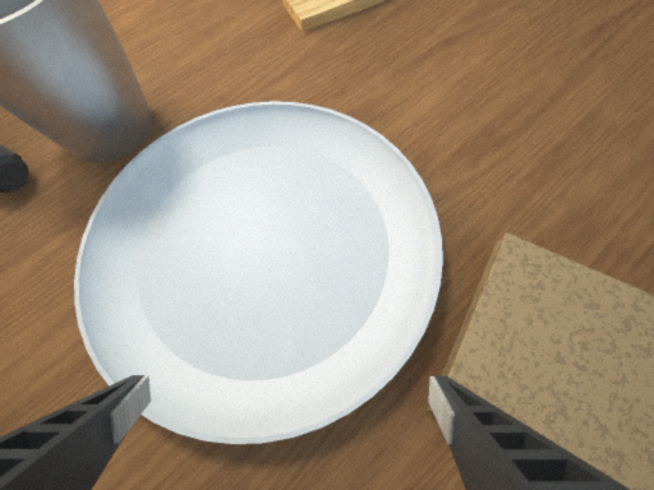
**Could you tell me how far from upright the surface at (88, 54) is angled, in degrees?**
4°

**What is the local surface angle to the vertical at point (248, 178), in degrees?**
90°

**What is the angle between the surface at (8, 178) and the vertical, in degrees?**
0°

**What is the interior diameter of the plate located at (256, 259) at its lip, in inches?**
6 in

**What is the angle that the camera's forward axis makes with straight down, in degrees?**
24°

